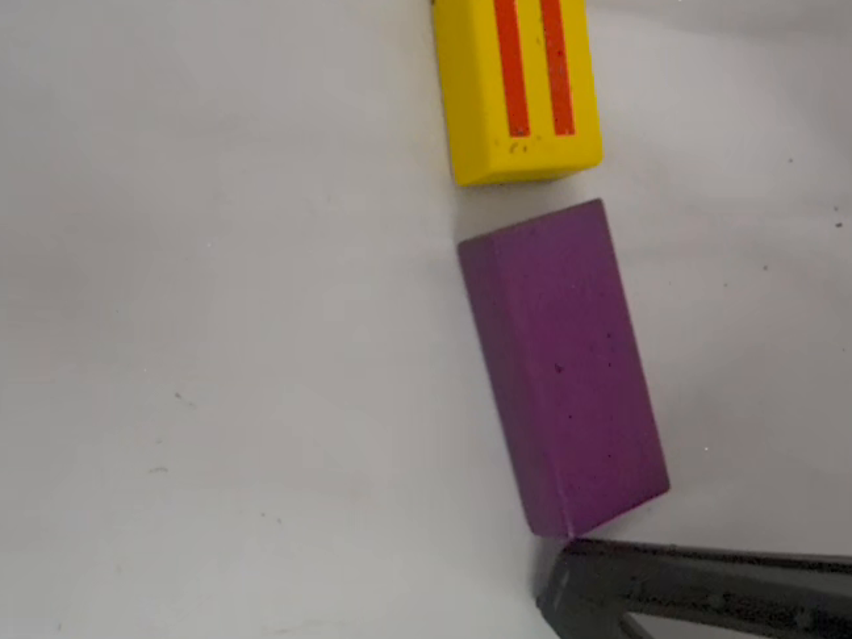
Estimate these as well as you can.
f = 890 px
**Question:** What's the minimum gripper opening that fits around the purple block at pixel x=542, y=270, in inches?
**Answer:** 1.2

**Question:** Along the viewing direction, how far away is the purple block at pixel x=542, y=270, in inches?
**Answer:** 6.8

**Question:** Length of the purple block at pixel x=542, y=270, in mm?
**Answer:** 58

